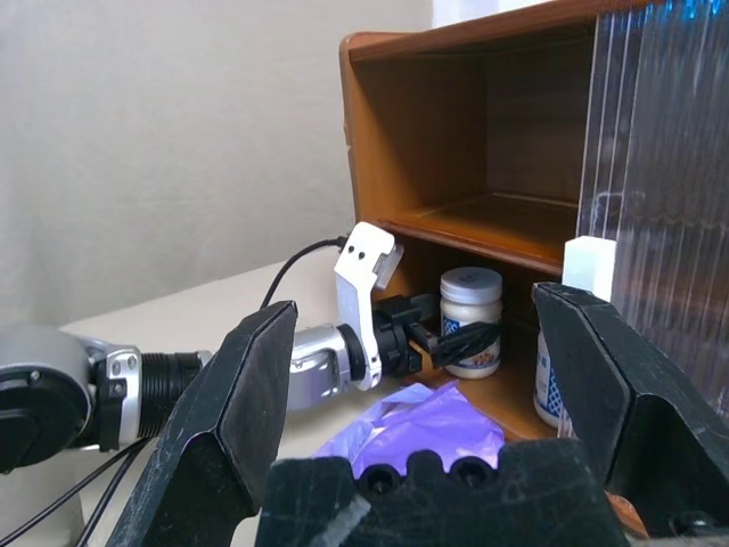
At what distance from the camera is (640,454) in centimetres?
6.9

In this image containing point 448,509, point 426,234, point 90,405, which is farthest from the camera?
point 426,234

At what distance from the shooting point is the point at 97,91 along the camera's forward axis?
0.68 meters

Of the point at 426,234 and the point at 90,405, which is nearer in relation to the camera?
the point at 90,405

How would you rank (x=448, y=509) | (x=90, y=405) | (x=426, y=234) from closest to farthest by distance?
(x=448, y=509)
(x=90, y=405)
(x=426, y=234)

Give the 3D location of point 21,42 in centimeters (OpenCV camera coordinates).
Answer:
(-47.6, -32.9, 61.5)

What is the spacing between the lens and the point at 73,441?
0.26m

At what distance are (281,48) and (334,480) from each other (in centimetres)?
89.9

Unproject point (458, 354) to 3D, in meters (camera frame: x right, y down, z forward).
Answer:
(0.085, 0.067, 0.376)

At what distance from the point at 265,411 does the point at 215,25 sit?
836mm

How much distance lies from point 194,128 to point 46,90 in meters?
0.22

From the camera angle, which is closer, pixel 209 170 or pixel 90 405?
pixel 90 405

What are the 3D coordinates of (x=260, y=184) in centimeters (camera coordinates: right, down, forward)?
(-19.4, -18.1, 87.8)

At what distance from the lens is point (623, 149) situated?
0.723ft

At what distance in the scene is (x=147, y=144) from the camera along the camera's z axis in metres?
0.74

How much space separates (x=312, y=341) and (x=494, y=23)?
245mm

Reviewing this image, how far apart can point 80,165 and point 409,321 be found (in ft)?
2.03

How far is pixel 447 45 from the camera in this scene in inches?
12.90

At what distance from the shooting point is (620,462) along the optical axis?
7.1 cm

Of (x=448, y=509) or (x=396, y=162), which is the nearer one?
(x=448, y=509)

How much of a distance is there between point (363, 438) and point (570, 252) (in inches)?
6.26

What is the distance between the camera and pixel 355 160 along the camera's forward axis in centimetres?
39.8

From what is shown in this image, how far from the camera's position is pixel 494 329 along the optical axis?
39.1 centimetres
